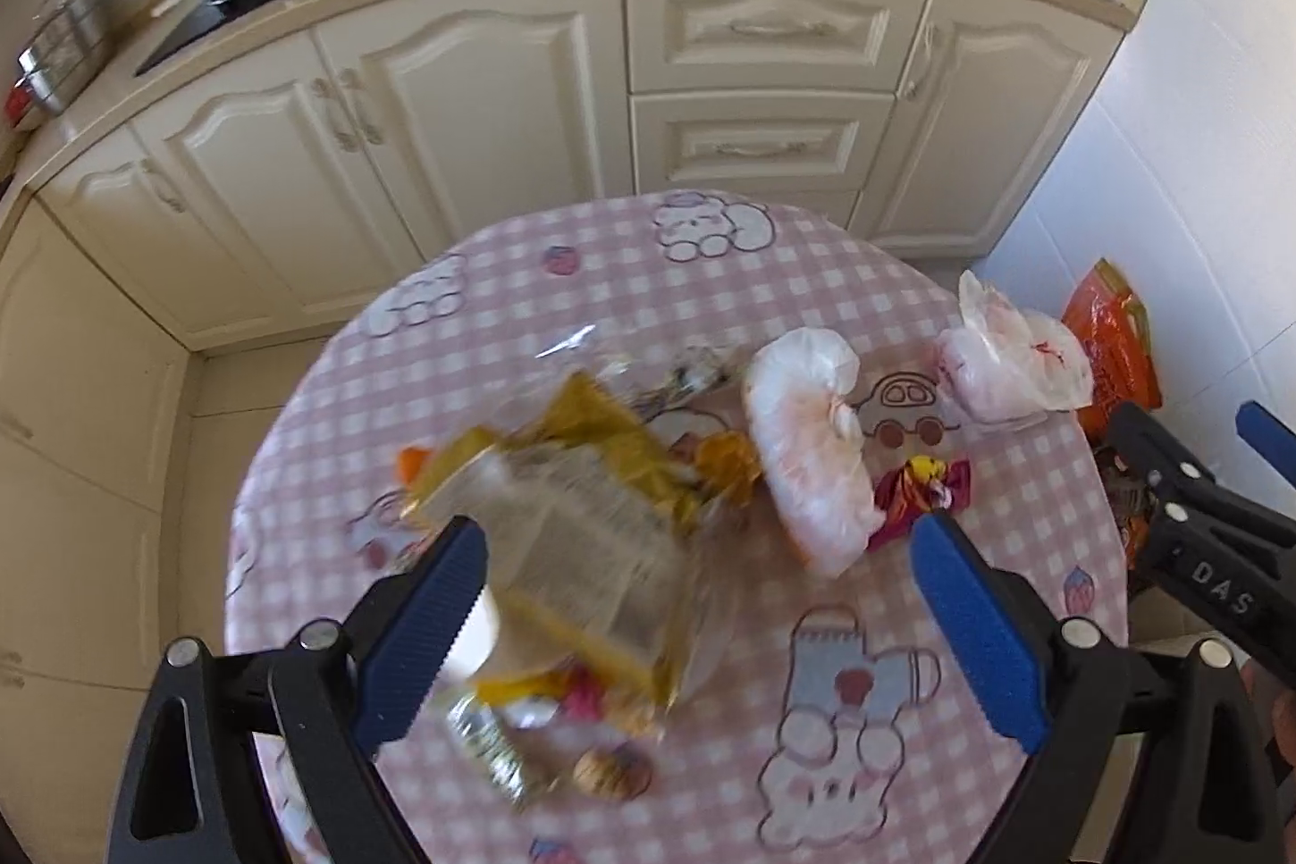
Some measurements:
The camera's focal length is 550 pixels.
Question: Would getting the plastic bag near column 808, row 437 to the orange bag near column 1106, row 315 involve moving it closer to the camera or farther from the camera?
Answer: Farther

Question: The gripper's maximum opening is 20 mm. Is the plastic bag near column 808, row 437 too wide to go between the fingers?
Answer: Yes

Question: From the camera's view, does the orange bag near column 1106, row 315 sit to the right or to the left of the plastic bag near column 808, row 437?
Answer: Right

